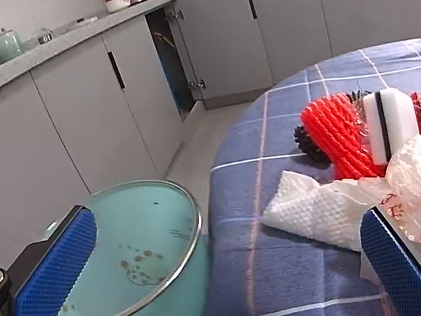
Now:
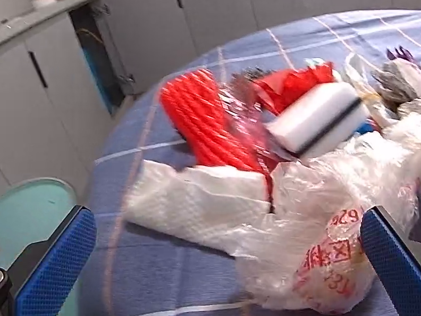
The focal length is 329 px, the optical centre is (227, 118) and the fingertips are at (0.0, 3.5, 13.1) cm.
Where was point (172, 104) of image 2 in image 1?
[318, 122]
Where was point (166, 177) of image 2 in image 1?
[310, 187]
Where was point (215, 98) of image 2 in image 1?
[354, 119]
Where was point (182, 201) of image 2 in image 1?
[329, 209]
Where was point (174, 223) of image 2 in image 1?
[318, 228]
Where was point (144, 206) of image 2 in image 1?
[288, 212]
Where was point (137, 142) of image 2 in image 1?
[257, 151]
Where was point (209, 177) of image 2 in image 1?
[357, 188]
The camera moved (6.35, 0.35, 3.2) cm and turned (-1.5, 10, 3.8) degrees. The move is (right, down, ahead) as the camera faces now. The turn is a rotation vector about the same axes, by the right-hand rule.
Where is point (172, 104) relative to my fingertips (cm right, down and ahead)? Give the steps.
In image 1: (318, 122)
Lens distortion: small
Corrected for the turn = (318, 122) rotated by (1.5, -10, -3.8) degrees = (258, 109)
Disparity in x = 258 - 172 = 86 px
Pixels from centre = 258 - 227 = 31 px
Depth = (focal length · move right - pixels from centre · move ahead) / disparity = (329 · 6.35 - 31 · 3.2) / 86 = (2089.15 - 99.2) / 86 = 1989.95 / 86 = 23.1 cm
Right of the camera = (x - centre x) · depth / focal length = (172 - 227) · 23.1 / 329 = -3.9 cm
Down from the camera = (y - centre y) · depth / focal length = (104 - 118) · 23.1 / 329 = -1.0 cm
From the fingertips = (right, down, depth) - fingertips = (-3.9, -1.0, 23.1) - (0.0, 3.5, 13.1) = (-3.9, -4.5, 10.0) cm
Between the fingers? no
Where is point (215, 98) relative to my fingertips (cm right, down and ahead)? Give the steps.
In image 1: (354, 119)
Lens distortion: too large to triangulate
Estimated depth ≈ 23.3 cm
Right of the camera = (x - centre x) · depth / focal length = (215 - 227) · 23.3 / 329 = -0.8 cm
Down from the camera = (y - centre y) · depth / focal length = (98 - 118) · 23.3 / 329 = -1.4 cm
From the fingertips = (right, down, depth) - fingertips = (-0.8, -1.4, 23.3) - (0.0, 3.5, 13.1) = (-0.8, -4.9, 10.2) cm
Between the fingers? no
